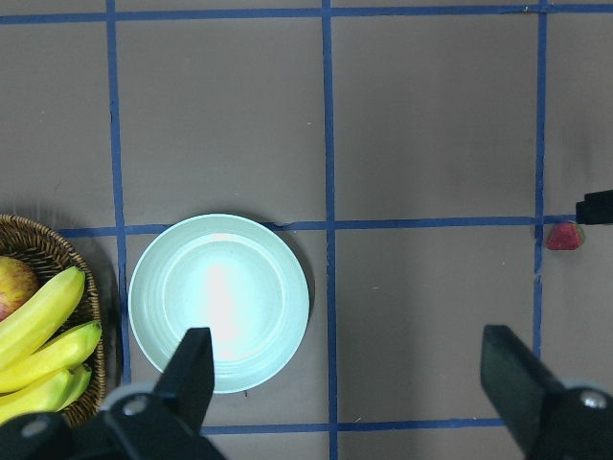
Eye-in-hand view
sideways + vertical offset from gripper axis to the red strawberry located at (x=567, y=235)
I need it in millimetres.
Right 257 millimetres, then down 37 millimetres.
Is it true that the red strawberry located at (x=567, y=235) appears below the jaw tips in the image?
No.
